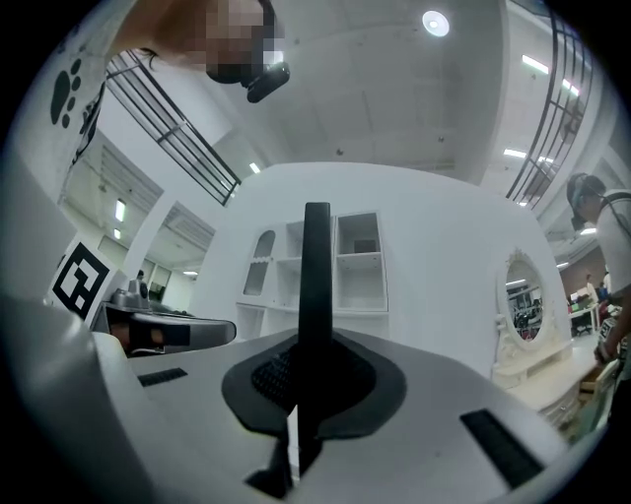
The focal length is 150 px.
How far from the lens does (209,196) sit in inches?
94.58

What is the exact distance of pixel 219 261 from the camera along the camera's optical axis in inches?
74.38

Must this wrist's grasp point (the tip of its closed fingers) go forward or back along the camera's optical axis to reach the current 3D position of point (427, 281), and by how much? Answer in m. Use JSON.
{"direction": "forward", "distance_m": 0.793}

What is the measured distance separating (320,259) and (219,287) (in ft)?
6.575

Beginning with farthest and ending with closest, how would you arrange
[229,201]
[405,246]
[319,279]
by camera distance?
[229,201] → [405,246] → [319,279]

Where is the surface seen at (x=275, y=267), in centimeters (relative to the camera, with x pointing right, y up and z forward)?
(-31.2, -11.6, 107.9)

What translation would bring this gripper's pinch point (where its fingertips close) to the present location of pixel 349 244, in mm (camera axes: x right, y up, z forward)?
(258, 109, 1064)

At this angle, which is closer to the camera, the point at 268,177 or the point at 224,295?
the point at 224,295

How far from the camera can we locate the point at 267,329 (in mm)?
913

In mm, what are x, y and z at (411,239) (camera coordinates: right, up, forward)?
(741, 95, 1070)

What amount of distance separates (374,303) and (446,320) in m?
0.502

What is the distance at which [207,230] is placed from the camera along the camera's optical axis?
2.519 metres

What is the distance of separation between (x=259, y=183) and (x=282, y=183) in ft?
2.244

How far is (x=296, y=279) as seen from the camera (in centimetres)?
127.4

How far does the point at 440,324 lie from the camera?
29.32 inches

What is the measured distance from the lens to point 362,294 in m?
1.006

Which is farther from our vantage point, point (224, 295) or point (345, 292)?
point (224, 295)

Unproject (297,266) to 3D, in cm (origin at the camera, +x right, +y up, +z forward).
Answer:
(-16.2, -11.5, 116.6)

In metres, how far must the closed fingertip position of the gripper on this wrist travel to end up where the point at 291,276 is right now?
1.169

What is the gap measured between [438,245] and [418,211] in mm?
366

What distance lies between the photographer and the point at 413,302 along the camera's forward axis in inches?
34.50

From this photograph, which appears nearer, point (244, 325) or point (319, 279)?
point (319, 279)

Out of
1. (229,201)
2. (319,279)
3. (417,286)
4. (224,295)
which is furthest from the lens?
(229,201)

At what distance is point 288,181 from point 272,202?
0.439m

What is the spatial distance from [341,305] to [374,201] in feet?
3.356

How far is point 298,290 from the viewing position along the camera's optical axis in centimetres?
121.1

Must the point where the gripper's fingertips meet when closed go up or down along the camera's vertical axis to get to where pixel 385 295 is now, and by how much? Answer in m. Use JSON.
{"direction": "down", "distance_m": 0.177}
